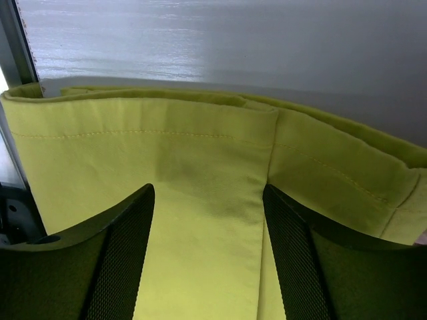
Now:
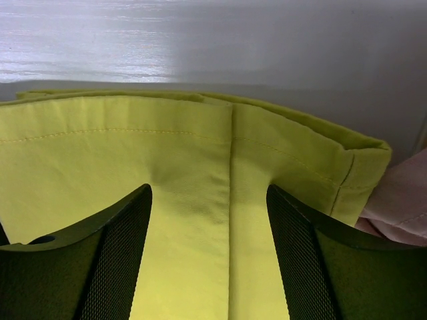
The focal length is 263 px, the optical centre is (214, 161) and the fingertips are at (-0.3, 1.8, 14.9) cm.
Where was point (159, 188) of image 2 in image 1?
[192, 189]
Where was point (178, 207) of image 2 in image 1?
[210, 208]
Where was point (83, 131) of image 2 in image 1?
[119, 132]
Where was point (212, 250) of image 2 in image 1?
[243, 252]
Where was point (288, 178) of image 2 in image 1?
[331, 193]
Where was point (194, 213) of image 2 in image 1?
[227, 215]
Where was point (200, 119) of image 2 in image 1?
[240, 123]
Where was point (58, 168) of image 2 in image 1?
[93, 165]
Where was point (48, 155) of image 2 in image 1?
[84, 152]
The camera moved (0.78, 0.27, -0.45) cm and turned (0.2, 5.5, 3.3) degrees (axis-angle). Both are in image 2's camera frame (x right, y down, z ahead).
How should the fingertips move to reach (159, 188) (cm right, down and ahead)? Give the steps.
Match in image 1: (192, 189)
Lens distortion: small
Without the rotation = (192, 189) rotated by (-0.2, -5.5, -3.3) degrees = (168, 192)
Shift in x = 168 - 159 = 9 px, too small to triangulate
Depth ~ 15.4 cm
Right of the camera = (x - centre x) * depth / focal length = (159 - 214) * 15.4 / 263 = -3.2 cm
Down from the camera = (y - centre y) * depth / focal length = (188 - 161) * 15.4 / 263 = 1.6 cm
Offset = (right, down, depth) - fingertips = (-3.2, 1.6, 15.4) - (-0.3, 1.8, 14.9) = (-2.9, -0.2, 0.5) cm
Would closing now pinch that exact spot? maybe
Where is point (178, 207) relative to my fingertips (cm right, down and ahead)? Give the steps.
Match in image 1: (210, 208)
Lens distortion: small
Without the rotation = (210, 208) rotated by (-0.2, -5.5, -3.3) degrees = (187, 210)
Shift in x = 187 - 178 = 9 px, too small to triangulate
Depth ~ 15.9 cm
Right of the camera = (x - centre x) * depth / focal length = (178 - 214) * 15.9 / 263 = -2.2 cm
Down from the camera = (y - centre y) * depth / focal length = (207 - 161) * 15.9 / 263 = 2.8 cm
Offset = (right, down, depth) - fingertips = (-2.2, 2.8, 15.9) - (-0.3, 1.8, 14.9) = (-1.9, 1.0, 1.0) cm
Would closing now pinch that exact spot? maybe
